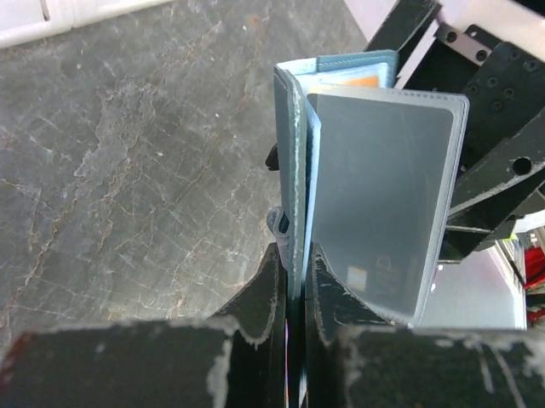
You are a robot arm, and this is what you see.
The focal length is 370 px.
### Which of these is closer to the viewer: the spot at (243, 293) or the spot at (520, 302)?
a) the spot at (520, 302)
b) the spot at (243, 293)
b) the spot at (243, 293)

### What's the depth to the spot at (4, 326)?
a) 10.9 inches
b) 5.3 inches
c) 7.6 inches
c) 7.6 inches

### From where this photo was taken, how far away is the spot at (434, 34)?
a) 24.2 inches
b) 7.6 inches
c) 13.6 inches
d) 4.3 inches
b) 7.6 inches

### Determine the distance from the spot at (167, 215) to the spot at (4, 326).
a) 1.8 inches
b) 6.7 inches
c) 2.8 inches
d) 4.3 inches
d) 4.3 inches

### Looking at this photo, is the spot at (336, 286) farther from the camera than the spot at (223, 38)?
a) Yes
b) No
b) No

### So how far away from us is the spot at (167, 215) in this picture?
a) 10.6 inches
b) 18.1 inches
a) 10.6 inches

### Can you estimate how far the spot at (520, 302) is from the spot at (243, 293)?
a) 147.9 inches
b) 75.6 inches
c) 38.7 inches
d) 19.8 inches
c) 38.7 inches

